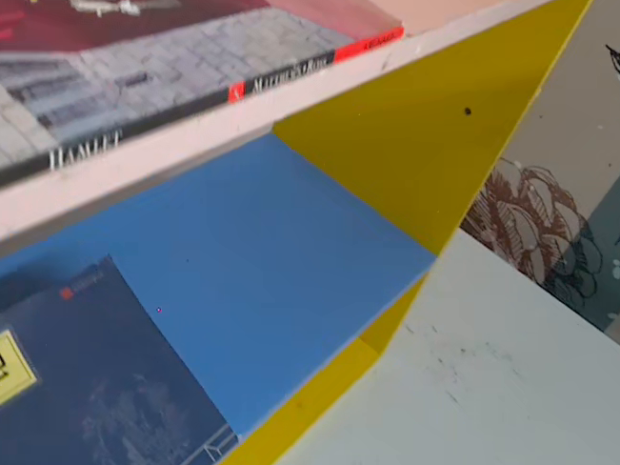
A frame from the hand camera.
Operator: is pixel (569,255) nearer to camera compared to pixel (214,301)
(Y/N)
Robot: N
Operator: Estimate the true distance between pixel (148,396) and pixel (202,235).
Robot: 188 mm
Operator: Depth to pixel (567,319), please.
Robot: 873 mm
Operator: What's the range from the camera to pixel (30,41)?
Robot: 149 mm
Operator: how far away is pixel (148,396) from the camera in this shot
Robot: 362 mm
